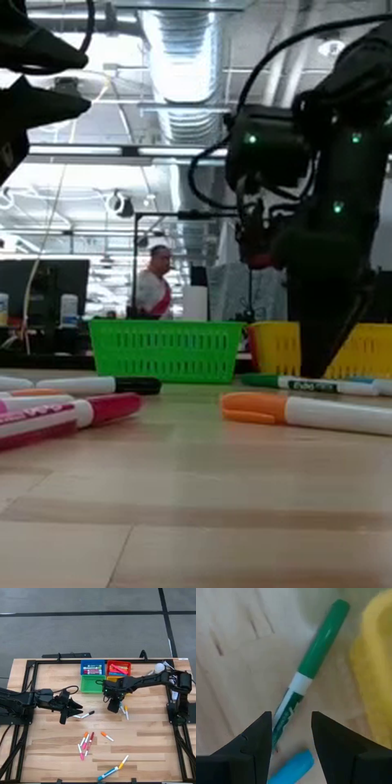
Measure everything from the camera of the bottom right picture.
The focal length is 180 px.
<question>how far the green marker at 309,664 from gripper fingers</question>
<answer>Around 34 millimetres to the green marker at 309,664.</answer>
